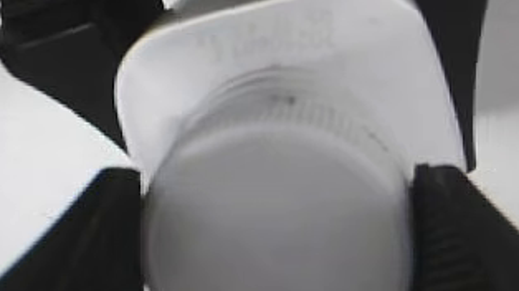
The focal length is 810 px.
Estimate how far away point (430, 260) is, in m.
0.106
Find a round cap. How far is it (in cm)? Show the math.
Pixel: (276, 257)
Edges: (144, 228), (409, 228)
Size in the image = 409 - 144 = 265 px
True size ≈ 3.7 cm
Depth = focal length × true size / size in the image = 810 × 3.7 / 265 = 11.3 cm
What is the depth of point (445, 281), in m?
0.100
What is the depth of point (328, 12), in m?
0.135
